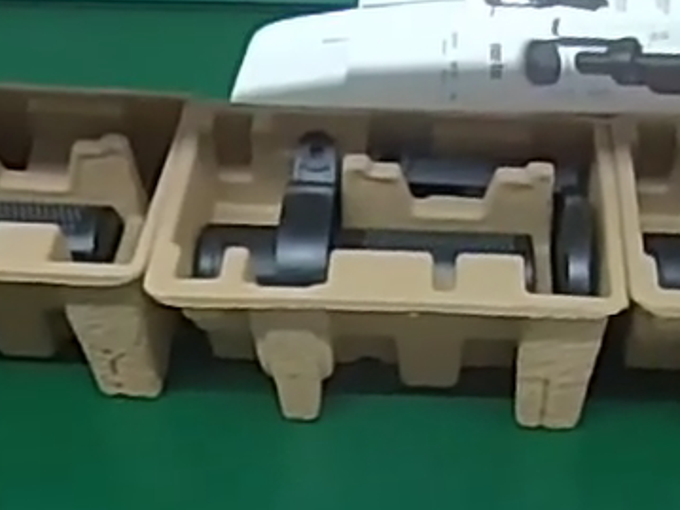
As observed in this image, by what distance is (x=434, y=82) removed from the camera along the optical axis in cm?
69.0

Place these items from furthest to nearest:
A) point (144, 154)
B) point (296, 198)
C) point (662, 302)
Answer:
1. point (144, 154)
2. point (296, 198)
3. point (662, 302)

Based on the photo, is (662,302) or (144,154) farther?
(144,154)

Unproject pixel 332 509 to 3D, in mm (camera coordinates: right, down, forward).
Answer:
(-4, 141, 660)

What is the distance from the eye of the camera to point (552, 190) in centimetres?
62.7

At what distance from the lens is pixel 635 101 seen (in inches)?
25.71

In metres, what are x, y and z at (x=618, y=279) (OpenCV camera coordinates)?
(0.132, 0.012, 0.560)

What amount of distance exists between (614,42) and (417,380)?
0.24 meters

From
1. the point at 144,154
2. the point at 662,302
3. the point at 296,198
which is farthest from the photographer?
the point at 144,154

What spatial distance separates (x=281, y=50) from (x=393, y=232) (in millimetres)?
172

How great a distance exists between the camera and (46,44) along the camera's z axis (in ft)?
3.88

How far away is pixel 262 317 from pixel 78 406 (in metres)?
0.16

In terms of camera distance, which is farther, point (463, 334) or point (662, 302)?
point (463, 334)

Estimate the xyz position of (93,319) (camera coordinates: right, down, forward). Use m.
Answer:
(-0.123, 0.033, 0.613)

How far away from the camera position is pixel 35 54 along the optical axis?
119.1 cm

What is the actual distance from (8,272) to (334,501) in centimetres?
21.2

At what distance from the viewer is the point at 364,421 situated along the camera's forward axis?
64.9cm

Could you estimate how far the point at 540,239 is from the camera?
0.63 metres

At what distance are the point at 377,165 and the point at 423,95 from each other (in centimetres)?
7.5

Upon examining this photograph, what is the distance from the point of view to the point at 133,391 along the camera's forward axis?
0.65m

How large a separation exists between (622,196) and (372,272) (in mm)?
135

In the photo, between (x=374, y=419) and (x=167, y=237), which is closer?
(x=167, y=237)

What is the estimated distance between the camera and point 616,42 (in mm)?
715
